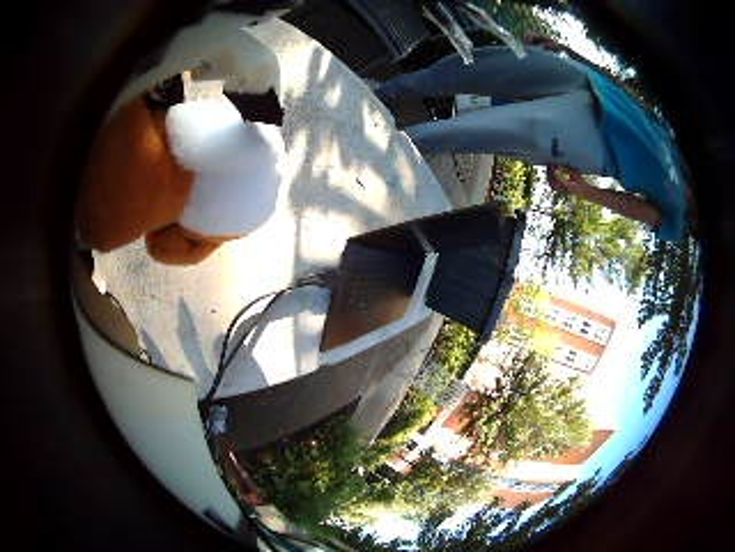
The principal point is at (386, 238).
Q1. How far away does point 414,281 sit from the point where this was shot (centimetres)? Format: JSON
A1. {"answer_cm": 56.6}

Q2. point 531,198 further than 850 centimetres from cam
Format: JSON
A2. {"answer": false}

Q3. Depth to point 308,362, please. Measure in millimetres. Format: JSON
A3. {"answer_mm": 319}

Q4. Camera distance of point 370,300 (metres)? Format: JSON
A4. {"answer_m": 0.397}

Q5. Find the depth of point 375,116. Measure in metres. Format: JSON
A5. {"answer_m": 0.266}

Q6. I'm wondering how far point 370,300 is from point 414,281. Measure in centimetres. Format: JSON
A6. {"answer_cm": 21.6}

